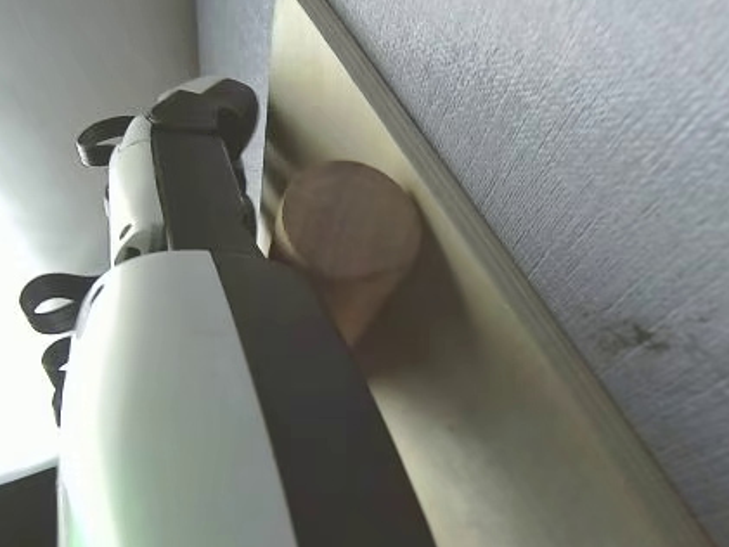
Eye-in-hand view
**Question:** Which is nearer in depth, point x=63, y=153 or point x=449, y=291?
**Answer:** point x=449, y=291

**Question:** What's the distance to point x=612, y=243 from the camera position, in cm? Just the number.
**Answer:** 8.0

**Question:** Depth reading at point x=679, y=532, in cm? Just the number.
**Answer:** 7.6

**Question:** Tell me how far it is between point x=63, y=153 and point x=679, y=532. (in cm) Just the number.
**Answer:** 26.6

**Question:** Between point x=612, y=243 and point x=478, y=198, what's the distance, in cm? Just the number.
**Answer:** 2.8

